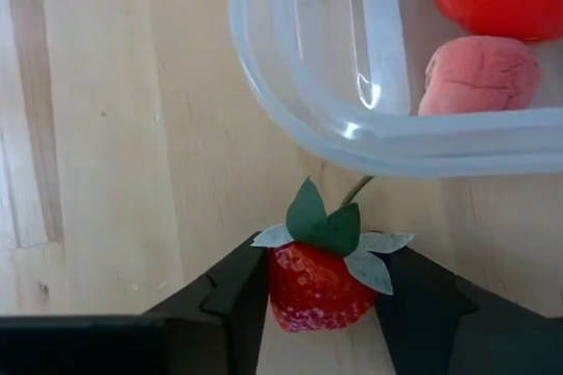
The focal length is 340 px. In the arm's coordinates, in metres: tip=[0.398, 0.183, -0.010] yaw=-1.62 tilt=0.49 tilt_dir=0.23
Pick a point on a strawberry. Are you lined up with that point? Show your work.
Strawberry: pixel (320, 281)
Where the gripper would land: (324, 249)
Gap right in the image ≈ 0.000 m
Gap up in the image ≈ -0.007 m
Image right, in the arm's axes = (cos(yaw), sin(yaw)) = (cos(-1.62), sin(-1.62)) = (-0.049, -0.999)
Image up, in the arm's axes = (-sin(yaw), cos(yaw)) = (0.999, -0.049)
Move = gap right × image right + gap up × image up = 0.000 × (-0.049, -0.999) + (-0.007) × (0.999, -0.049) = (-0.007, 0.000) m
Goal = tip + move = (0.398, 0.183) + (-0.007, 0.000) = (0.391, 0.183) m
Distance to move = √((-0.007)² + 0.000²) = 0.007 m
Lined up (within 0.02 m)? 0.007 < 0.02, so yes
